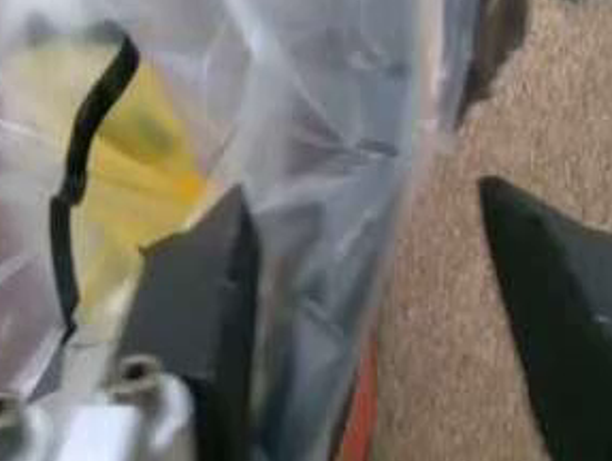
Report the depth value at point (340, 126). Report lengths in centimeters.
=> 12.5
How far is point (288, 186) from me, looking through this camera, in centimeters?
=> 12.4
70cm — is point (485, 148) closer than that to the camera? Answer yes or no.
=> Yes.
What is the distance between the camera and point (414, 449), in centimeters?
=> 34.4
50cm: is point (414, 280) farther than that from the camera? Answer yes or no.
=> No.
